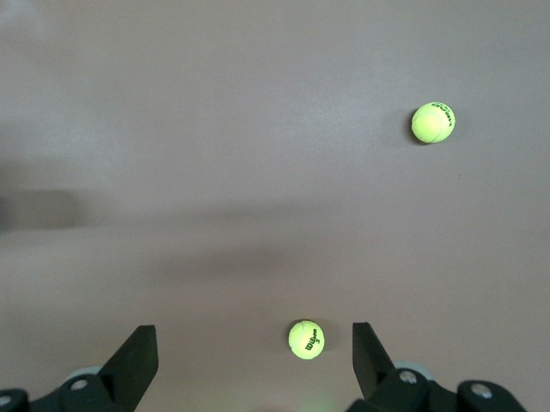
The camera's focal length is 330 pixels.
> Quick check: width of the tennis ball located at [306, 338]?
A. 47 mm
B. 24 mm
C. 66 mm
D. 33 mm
C. 66 mm
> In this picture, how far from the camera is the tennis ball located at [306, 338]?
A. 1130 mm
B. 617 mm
B. 617 mm
